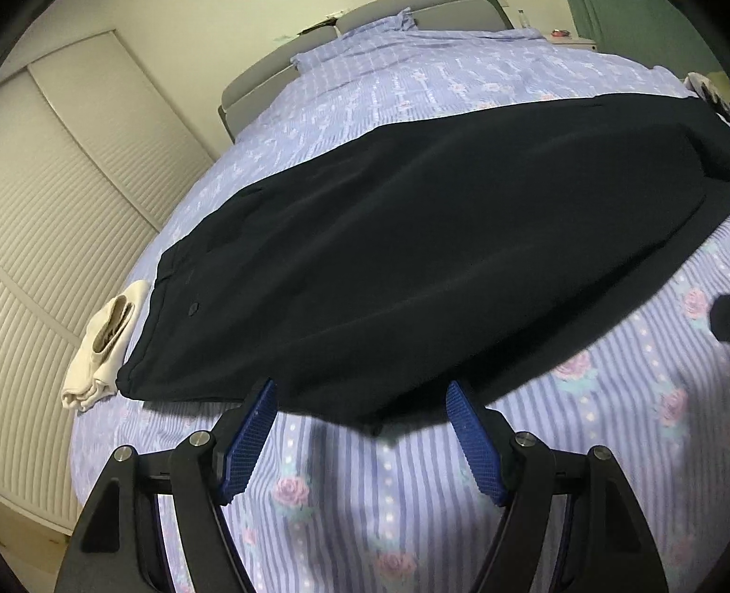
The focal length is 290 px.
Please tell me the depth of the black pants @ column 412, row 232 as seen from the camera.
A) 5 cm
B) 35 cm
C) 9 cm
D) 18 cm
D
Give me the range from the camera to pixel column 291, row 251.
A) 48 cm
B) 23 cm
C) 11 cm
B
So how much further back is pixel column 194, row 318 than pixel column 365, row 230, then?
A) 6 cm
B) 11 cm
A
